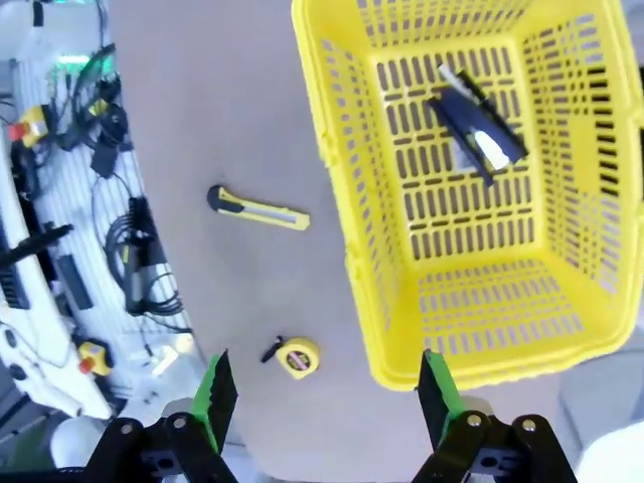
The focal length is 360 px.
(1) i need the depth for the basket @ column 362, row 230
(in centimeters)
Solution: 28.5
(2) Is the camera more than 17 cm away from the spot at column 384, row 94? (yes/no)
Solution: Yes
(3) Give the depth of the black stapler @ column 473, row 126 relative to the camera. (in centimeters)
Solution: 34.9
(4) For the spot at column 310, row 266 and the spot at column 555, row 253, how much farther from the camera is the first in centimeters?
Solution: 11.6
(5) The spot at column 102, row 14 vs the slim white marker @ column 451, row 77: is the first one farther from the camera? (yes/no)
Solution: Yes
(6) Estimate the distance that separates the black stapler @ column 473, row 126 and the slim white marker @ column 451, row 77. (in centimeters)
Solution: 6.8
